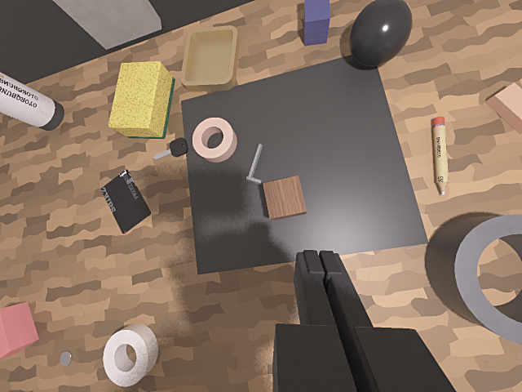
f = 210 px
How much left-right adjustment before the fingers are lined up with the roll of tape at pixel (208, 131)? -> left by 10.6 cm
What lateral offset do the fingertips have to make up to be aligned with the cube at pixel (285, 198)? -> left by 0.2 cm
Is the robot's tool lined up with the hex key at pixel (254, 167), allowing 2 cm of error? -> no
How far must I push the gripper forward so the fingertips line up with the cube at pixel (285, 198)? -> ~14.0 cm
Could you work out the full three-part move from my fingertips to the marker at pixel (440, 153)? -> right by 17.8 cm; up by 1.8 cm; forward by 17.1 cm
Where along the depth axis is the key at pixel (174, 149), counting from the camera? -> ~31.8 cm
